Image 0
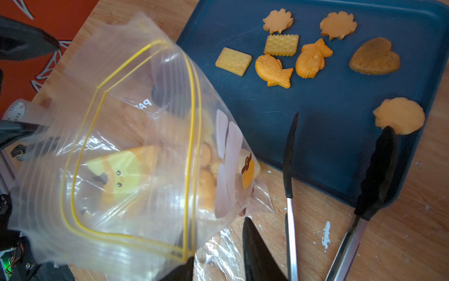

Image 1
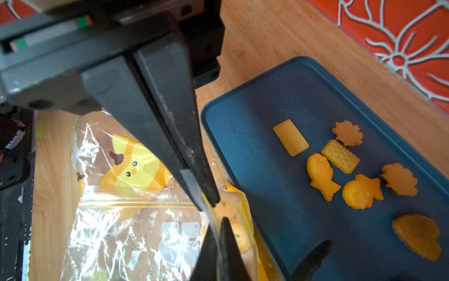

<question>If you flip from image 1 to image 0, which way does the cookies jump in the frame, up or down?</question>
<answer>up</answer>
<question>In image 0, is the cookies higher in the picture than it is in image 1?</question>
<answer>yes</answer>
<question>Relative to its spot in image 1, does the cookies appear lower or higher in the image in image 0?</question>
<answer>higher</answer>
